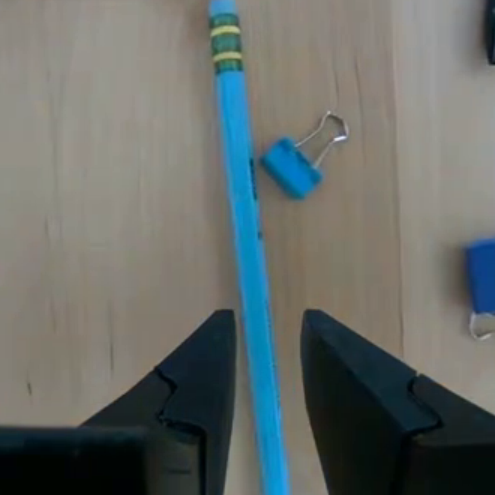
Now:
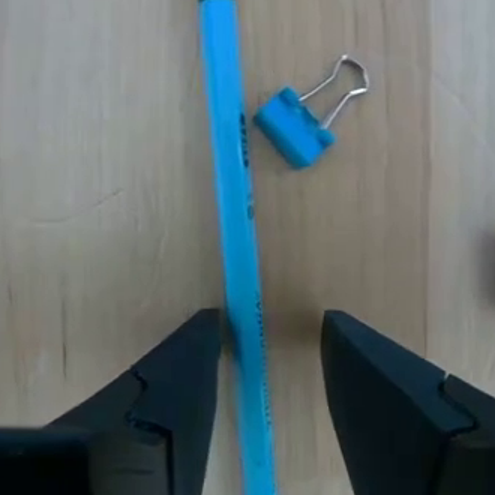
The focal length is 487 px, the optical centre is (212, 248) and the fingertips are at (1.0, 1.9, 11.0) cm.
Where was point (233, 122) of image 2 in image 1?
[244, 164]
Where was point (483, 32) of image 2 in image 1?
[434, 91]
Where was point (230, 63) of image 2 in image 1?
[241, 120]
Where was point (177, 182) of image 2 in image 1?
[200, 211]
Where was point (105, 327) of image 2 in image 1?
[144, 327]
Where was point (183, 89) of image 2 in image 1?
[204, 139]
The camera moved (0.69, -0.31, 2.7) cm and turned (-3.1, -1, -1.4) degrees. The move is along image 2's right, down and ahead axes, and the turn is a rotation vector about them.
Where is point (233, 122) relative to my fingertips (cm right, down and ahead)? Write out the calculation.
In image 1: (244, 164)
Lens distortion: small
Without the rotation = (244, 164) rotated by (3.1, 1, 1.4) degrees = (255, 137)
Parallax in x = 255 - 233 = 22 px
Pixels from centre = 255 - 212 = 43 px
Depth = (focal length * move right - pixels from centre * move ahead) / parallax = (487 * 0.69 - 43 * 2.7) / 22 = (336.03 - 116.1) / 22 = 219.93 / 22 = 10.0 cm
Right of the camera = (x - centre x) * depth / focal length = (233 - 212) * 10.0 / 487 = 0.4 cm
Down from the camera = (y - centre y) * depth / focal length = (122 - 248) * 10.0 / 487 = -2.6 cm
From the fingertips = (right, down, depth) - fingertips = (0.4, -2.6, 10.0) - (1.0, 1.9, 11.0) = (-0.6, -4.5, -1.0) cm
Between the fingers? no
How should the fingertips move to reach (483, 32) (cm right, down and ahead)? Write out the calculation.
In image 1: (434, 91)
Lens distortion: small
Without the rotation = (434, 91) rotated by (3.1, 1, 1.4) degrees = (453, 66)
Parallax in y = 66 - 32 = 34 px
Pixels from centre = 66 - 248 = -182 px
Depth = (focal length * move down - pixels from centre * move ahead) / parallax = (487 * (-0.31) - (-182) * 2.7) / 34 = (-150.97 - (-491.4)) / 34 = 340.43 / 34 = 10.0 cm
Right of the camera = (x - centre x) * depth / focal length = (483 - 212) * 10.0 / 487 = 5.6 cm
Down from the camera = (y - centre y) * depth / focal length = (32 - 248) * 10.0 / 487 = -4.4 cm
From the fingertips = (right, down, depth) - fingertips = (5.6, -4.4, 10.0) - (1.0, 1.9, 11.0) = (4.6, -6.3, -1.0) cm
Between the fingers? no
